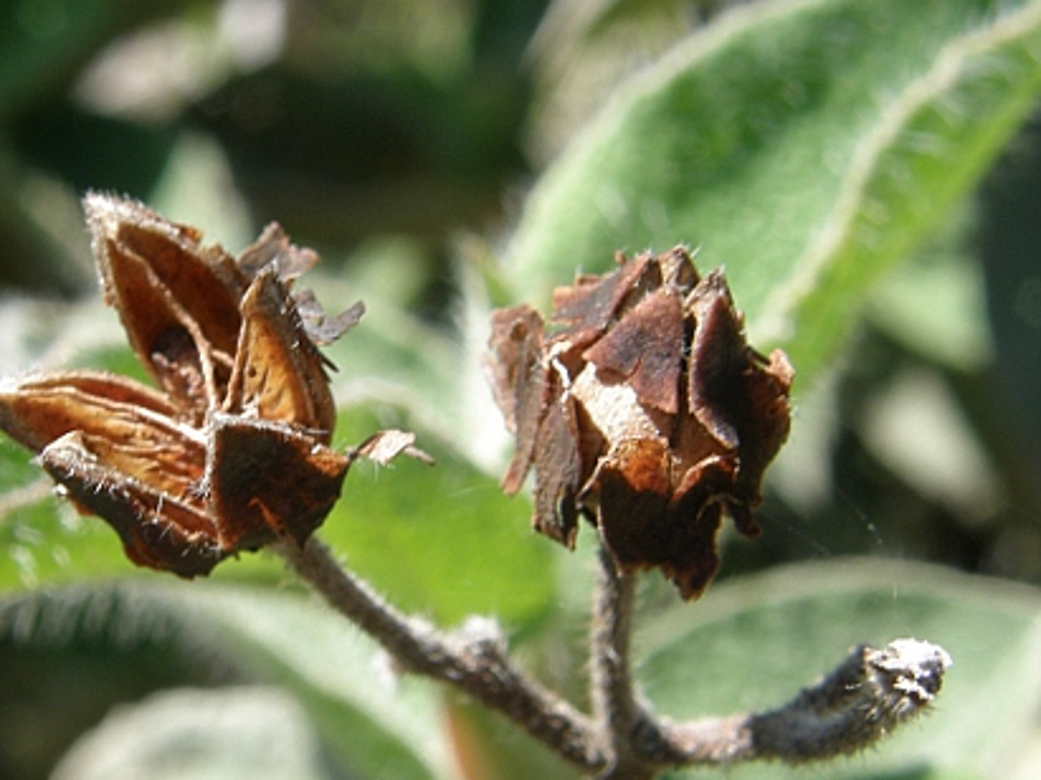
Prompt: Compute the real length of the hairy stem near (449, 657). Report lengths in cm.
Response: 1 centimeter

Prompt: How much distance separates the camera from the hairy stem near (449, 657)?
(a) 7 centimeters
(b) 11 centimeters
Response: (a) 7 centimeters

